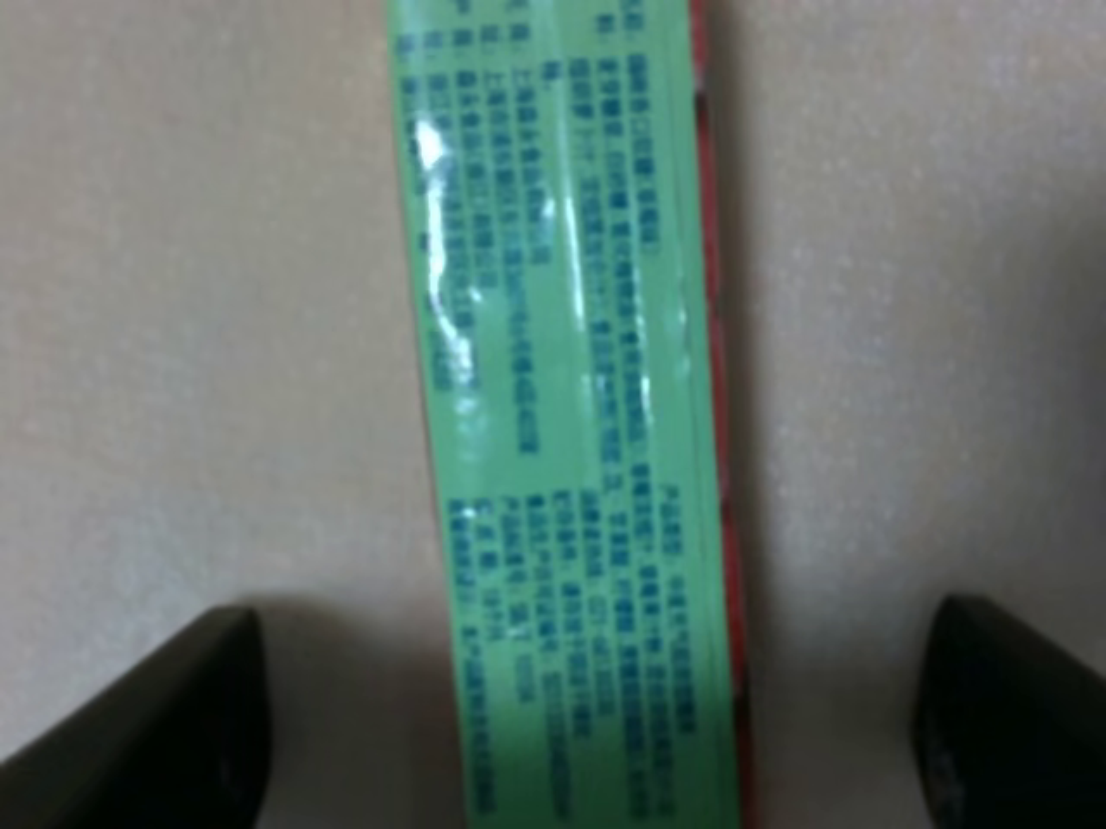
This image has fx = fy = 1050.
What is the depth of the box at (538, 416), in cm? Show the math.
Actual size ≈ 3.0 cm
Edge pixels: (427, 424), (725, 403)
Size in the image = sqrt((725 - 427)^2 + (424 - 403)^2) = 299 px
Depth = focal length * actual size / size in the image = 1050 * 3.0 / 299 = 10.5 cm
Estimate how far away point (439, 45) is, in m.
0.101
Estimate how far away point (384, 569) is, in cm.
12.4
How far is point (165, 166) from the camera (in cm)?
11.9
